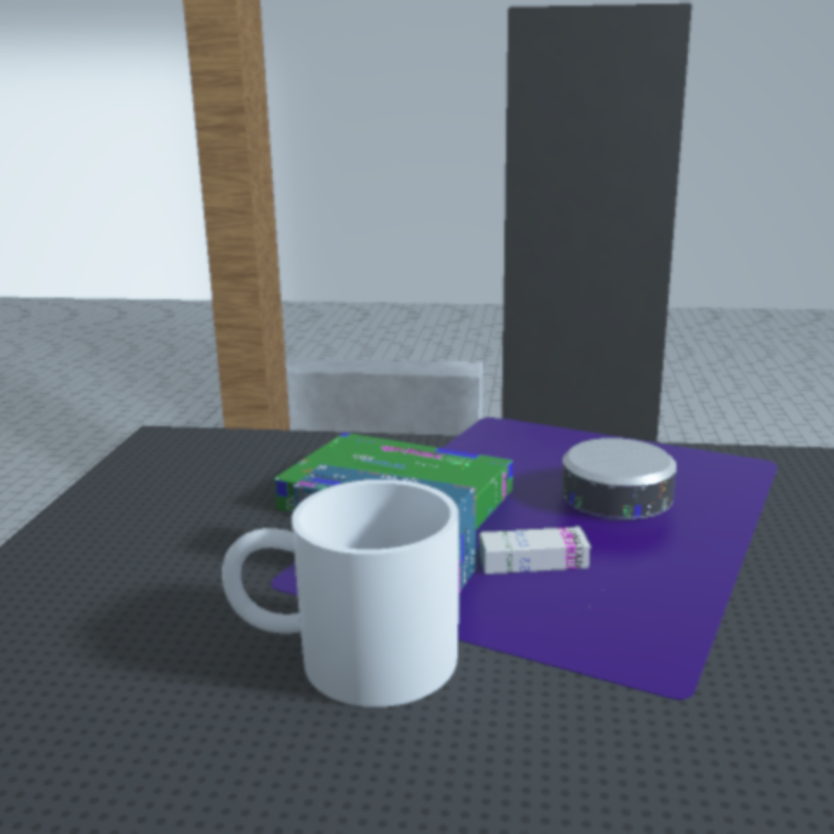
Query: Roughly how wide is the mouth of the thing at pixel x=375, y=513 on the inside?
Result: 8cm
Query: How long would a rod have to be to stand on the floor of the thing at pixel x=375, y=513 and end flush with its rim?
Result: 8cm
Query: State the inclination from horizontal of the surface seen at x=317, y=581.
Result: 90°
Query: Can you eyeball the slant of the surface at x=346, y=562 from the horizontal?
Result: 89°
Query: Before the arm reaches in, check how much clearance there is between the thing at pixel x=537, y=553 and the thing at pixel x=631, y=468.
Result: 5cm
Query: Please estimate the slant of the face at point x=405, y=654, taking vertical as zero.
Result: 1°
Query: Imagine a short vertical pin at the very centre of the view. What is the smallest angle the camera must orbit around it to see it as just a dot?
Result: 70°
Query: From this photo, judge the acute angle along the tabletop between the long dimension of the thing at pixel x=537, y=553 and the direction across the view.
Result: 5°
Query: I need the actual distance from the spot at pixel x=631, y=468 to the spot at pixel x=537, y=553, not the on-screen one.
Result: 12cm
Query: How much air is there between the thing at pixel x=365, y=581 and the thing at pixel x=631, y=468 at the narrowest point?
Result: 18cm
